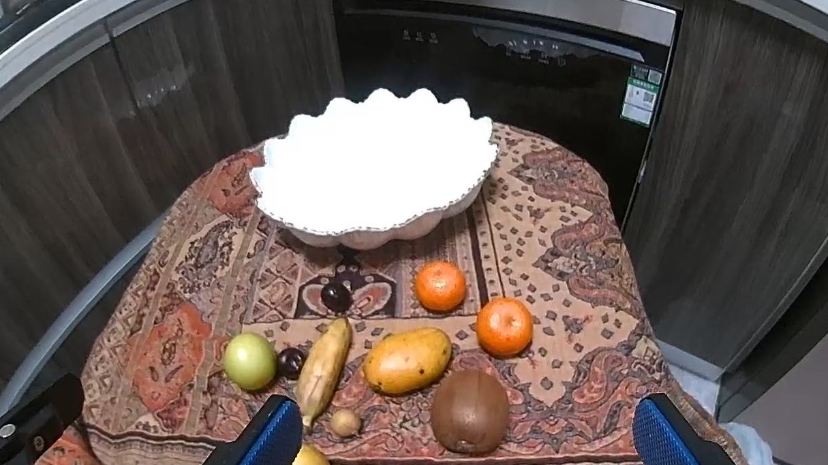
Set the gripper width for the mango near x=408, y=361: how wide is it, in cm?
approximately 4.8 cm
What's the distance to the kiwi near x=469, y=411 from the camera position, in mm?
approximately 275 mm
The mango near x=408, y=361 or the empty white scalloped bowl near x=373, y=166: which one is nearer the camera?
the mango
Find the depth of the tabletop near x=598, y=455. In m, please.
approximately 0.292 m
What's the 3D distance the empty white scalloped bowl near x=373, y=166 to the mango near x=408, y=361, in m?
approximately 0.305 m
